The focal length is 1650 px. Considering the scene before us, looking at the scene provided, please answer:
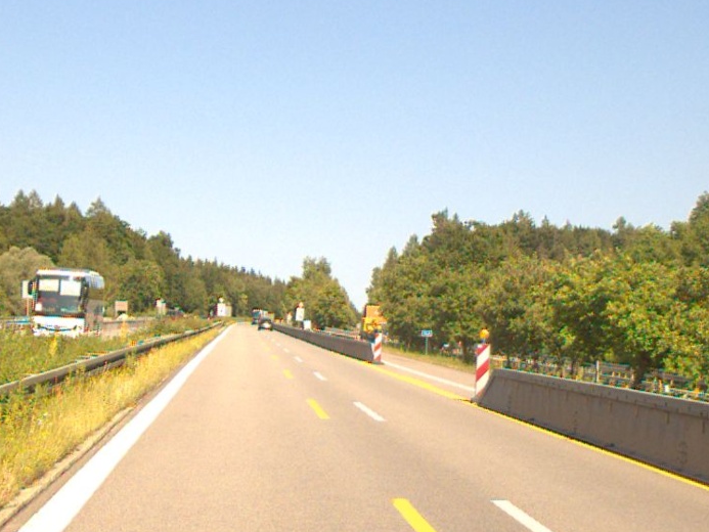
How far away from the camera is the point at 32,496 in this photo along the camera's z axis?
13693mm

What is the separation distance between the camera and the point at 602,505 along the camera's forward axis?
14580 mm

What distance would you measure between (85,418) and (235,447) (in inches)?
73.8

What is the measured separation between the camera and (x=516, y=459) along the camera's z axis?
19.5 metres

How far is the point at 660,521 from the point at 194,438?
29.7 ft

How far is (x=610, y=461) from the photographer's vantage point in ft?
64.0

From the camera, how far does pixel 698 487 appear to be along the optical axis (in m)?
16.4

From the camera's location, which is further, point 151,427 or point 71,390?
point 151,427

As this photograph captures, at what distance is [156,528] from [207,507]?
1.58m

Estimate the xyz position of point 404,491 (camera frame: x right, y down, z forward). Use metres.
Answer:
(0.46, 2.02, 15.47)

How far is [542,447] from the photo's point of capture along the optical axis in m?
21.4

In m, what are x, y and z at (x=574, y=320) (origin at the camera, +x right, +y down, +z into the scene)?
(6.98, 1.68, 52.83)

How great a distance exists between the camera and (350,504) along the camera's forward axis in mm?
14272

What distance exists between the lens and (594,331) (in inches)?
2008

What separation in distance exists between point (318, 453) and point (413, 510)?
572 cm

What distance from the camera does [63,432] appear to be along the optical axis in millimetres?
17400

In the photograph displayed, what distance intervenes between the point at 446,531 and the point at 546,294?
50.4m

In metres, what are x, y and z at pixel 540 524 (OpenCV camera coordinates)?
(1.46, 1.95, 13.07)

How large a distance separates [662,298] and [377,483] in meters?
35.9
